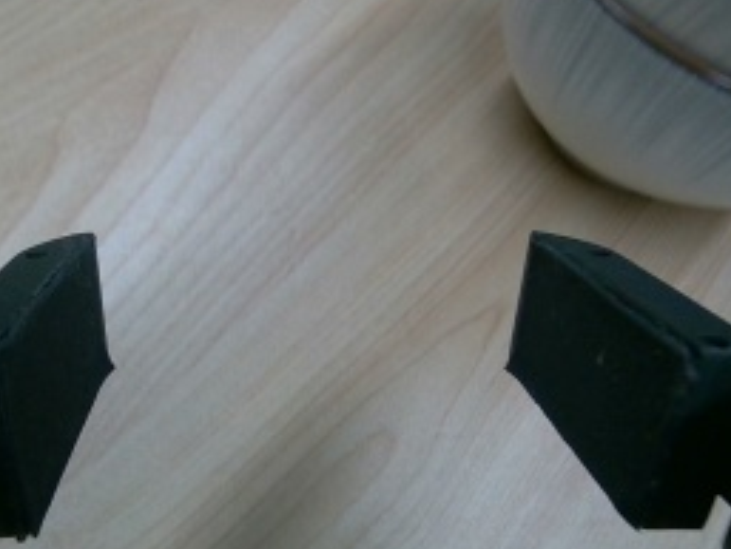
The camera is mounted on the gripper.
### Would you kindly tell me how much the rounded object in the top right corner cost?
I'm sorry, but I can't tell what it cost from a photo.

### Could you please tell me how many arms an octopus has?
An octopus has eight arms.

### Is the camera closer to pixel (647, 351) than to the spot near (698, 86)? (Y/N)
Y

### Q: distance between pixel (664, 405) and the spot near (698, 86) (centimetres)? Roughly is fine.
9

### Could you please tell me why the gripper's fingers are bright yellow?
Actually, the gripper's fingers look black or very dark rather than bright yellow.

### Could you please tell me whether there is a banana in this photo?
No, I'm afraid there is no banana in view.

